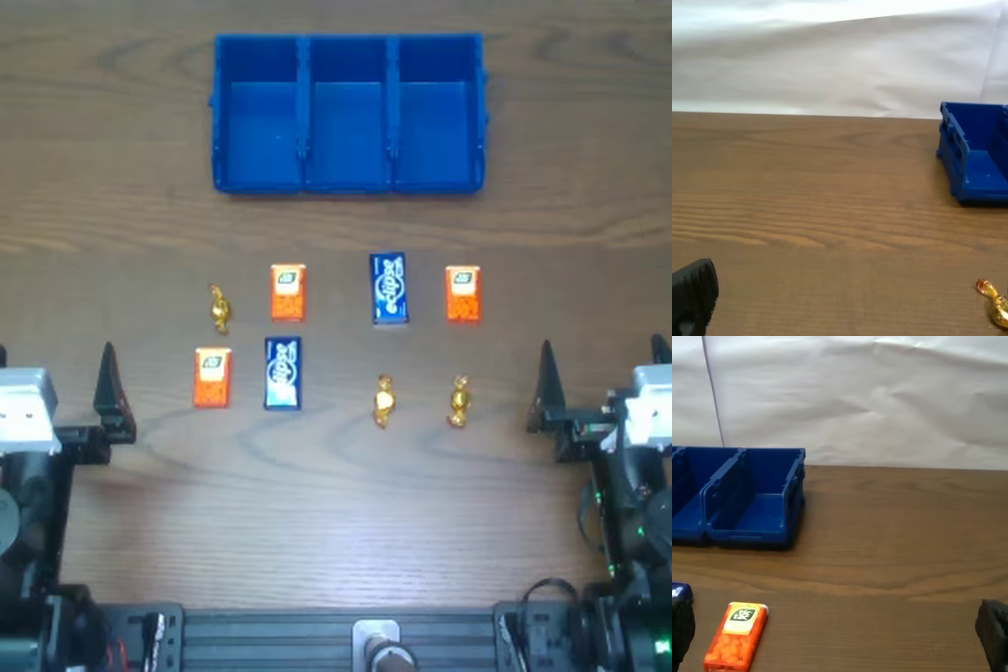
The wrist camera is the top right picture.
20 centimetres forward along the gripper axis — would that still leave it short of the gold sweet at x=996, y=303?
No.

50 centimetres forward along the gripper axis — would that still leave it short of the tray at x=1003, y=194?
No.

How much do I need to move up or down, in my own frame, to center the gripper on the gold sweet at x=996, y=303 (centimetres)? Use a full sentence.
On the wrist cam picture, the gold sweet at x=996, y=303 is away from where the fingers aim, vertically, by 14.3 centimetres down.

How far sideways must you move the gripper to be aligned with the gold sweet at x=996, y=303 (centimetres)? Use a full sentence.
For the fingers to line up with the gold sweet at x=996, y=303, the hand should shift 11.2 centimetres right.

